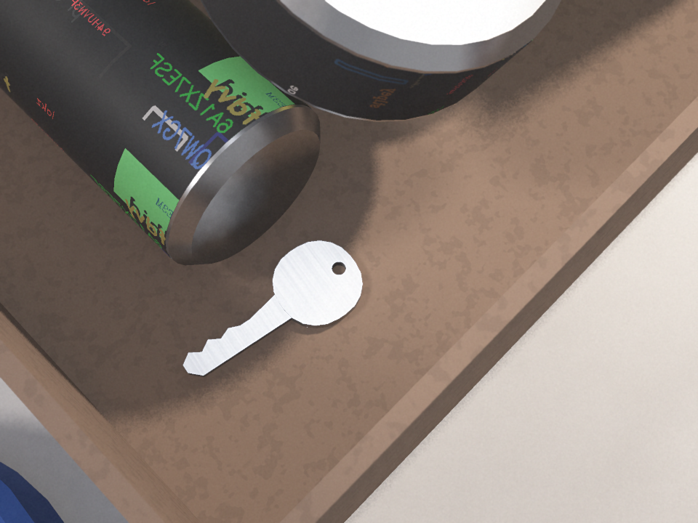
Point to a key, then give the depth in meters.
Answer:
(292,300), 0.241 meters

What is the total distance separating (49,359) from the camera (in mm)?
228

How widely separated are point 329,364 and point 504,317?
80 mm

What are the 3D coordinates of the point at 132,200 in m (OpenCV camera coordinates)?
(-0.053, -0.015, 0.214)

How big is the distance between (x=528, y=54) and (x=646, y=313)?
0.290ft

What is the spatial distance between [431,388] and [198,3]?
0.557 ft

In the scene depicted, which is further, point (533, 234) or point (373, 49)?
point (533, 234)

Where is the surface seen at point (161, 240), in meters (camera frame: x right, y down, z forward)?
(-0.046, -0.005, 0.215)

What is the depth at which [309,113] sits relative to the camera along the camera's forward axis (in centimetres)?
22.0

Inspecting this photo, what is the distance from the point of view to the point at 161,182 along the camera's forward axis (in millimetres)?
205

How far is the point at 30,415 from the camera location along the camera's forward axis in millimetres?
235

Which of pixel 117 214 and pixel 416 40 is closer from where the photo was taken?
pixel 416 40

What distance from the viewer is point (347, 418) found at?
0.232 metres

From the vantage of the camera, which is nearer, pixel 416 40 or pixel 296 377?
pixel 416 40

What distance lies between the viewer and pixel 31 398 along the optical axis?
161 mm

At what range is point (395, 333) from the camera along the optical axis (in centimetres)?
24.0

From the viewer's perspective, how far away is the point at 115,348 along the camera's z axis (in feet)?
0.782

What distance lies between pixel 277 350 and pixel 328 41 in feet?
0.317
